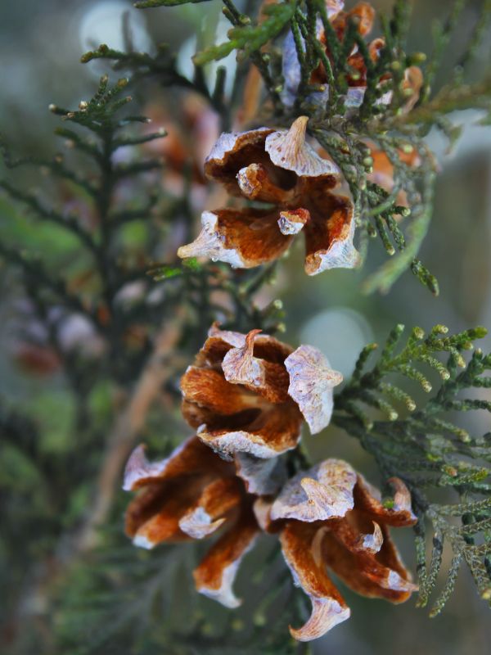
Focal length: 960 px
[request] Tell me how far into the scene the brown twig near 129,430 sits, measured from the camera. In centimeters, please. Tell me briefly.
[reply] Approximately 14.9 cm.
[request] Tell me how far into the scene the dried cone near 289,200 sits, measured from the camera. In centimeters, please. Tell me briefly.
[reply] Approximately 10.5 cm.
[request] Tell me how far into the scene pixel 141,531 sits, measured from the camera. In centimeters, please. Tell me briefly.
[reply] Approximately 11.0 cm.
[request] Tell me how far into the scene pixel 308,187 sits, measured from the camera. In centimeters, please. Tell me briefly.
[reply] Approximately 10.4 cm.
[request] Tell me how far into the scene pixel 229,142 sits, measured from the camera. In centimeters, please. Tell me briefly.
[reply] Approximately 10.0 cm.
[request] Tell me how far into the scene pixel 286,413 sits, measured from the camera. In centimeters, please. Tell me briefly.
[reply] Approximately 10.4 cm.
